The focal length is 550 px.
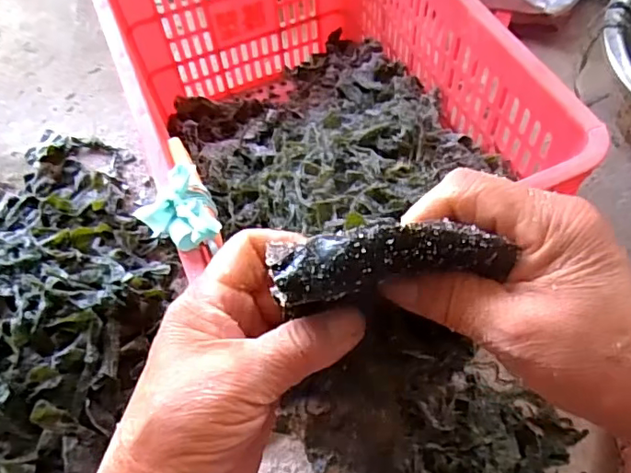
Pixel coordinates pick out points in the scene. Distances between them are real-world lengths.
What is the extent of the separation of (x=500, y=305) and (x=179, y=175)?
1.044 feet

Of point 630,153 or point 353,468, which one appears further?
point 630,153

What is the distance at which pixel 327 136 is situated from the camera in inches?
23.00

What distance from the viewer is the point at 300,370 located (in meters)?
0.200

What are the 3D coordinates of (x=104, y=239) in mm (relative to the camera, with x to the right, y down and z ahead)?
(-279, 4, 727)

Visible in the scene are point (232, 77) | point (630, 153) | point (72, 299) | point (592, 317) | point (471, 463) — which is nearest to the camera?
point (592, 317)

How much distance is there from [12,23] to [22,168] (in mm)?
375

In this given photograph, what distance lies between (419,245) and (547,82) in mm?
365

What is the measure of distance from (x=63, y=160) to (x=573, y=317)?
2.734 ft

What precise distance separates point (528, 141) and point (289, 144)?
0.812ft

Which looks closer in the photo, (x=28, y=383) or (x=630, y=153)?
(x=28, y=383)

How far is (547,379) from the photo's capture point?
17.8 cm

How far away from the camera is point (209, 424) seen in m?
0.186

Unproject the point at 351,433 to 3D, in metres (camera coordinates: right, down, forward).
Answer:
(0.040, 0.219, 0.611)

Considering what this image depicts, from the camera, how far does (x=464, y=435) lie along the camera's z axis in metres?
0.577

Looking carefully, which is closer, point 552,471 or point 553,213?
point 553,213

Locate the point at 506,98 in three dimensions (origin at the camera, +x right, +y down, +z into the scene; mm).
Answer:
(189, -137, 546)

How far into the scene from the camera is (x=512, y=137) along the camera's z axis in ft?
1.846

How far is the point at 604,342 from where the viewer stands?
0.170 metres

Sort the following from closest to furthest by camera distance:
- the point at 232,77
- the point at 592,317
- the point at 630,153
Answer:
the point at 592,317
the point at 630,153
the point at 232,77

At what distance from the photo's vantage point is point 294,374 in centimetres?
19.9

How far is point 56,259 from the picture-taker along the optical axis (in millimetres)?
668
